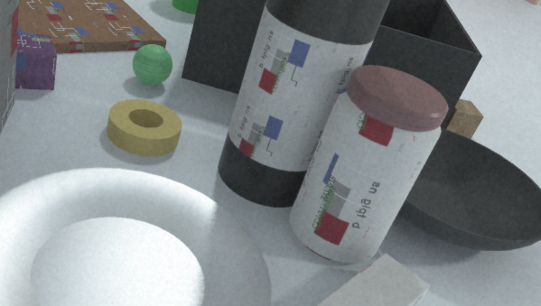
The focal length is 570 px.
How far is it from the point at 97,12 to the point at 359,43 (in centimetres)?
40.8

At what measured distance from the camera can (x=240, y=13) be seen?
60.8 centimetres

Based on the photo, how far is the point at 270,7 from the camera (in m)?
0.43

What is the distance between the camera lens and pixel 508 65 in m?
1.05

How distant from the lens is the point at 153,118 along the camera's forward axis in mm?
538

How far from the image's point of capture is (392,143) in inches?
15.58

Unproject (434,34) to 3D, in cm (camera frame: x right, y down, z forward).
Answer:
(21.4, -15.5, 77.7)

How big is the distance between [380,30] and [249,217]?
0.26 meters

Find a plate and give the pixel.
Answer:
(112, 281)

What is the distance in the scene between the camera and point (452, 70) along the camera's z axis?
628mm

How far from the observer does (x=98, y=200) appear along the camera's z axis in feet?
1.39

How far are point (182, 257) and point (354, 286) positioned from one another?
0.12 m

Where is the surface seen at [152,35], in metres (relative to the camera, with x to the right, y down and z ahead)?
(-0.145, -0.143, 0.695)

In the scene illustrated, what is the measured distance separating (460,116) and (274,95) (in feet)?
1.13

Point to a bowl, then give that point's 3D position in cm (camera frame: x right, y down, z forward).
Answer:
(477, 199), at (20.9, 4.7, 59.8)

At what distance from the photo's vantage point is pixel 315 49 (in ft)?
1.38

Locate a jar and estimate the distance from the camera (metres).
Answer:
(367, 162), 0.406 metres
